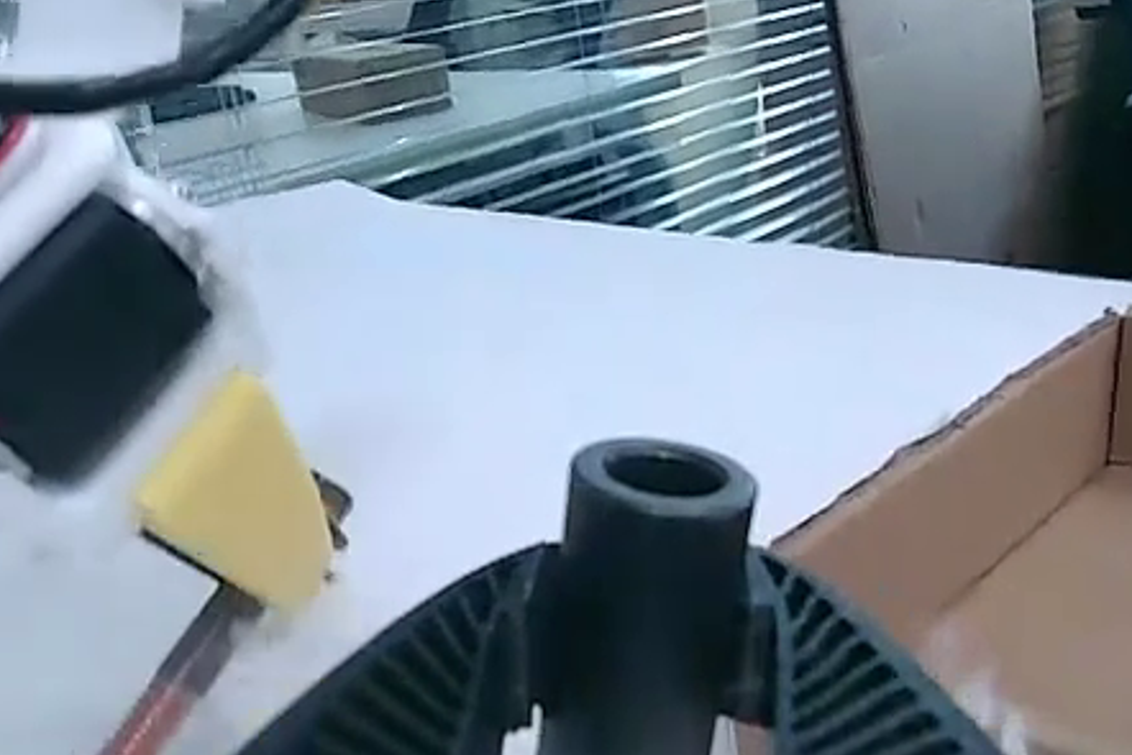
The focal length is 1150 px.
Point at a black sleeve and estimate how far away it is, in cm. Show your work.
Position in the image: (654, 659)
Opposite edges: (531, 630), (772, 630)
Apparent span = 772 - 531 = 241 px
True span ≈ 2.4 cm
Distance = focal length × true span / apparent span = 1150 × 2.4 / 241 = 11.5 cm
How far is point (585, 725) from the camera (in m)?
0.116
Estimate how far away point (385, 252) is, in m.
0.568
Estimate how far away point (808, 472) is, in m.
0.312
